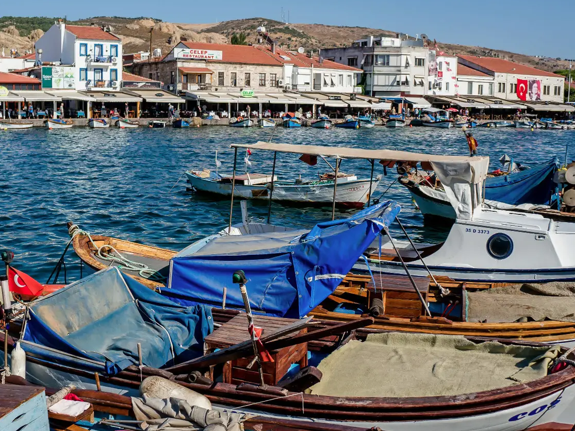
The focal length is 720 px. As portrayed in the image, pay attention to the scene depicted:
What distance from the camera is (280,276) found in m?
10.9

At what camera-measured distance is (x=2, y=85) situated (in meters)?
72.1

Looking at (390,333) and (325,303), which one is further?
(325,303)

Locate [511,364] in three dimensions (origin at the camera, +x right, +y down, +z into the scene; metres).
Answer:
(2.80, 1.87, 9.25)

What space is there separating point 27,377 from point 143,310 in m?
1.79

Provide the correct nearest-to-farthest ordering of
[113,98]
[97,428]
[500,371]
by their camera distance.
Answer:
[97,428]
[500,371]
[113,98]

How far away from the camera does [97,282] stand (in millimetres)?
9744

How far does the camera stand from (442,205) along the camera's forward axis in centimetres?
2360

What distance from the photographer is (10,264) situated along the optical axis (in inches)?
440

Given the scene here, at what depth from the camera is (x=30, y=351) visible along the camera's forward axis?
361 inches

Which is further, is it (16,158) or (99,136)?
(99,136)

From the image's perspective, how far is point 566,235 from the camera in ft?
46.5

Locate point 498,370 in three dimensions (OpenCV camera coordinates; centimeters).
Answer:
(260, 192, 911)

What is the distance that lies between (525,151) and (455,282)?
4681cm

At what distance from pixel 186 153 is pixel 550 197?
30.8m

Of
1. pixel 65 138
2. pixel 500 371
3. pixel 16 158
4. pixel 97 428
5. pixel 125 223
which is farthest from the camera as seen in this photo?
pixel 65 138

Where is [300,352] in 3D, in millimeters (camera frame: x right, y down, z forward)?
(167, 1766, 9285)

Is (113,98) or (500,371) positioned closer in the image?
(500,371)

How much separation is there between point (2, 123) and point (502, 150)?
45156mm

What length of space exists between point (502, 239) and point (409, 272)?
2.37 meters

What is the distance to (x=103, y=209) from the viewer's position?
27619 millimetres

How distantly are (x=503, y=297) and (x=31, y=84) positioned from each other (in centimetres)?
7121

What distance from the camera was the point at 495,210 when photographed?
15.4 metres
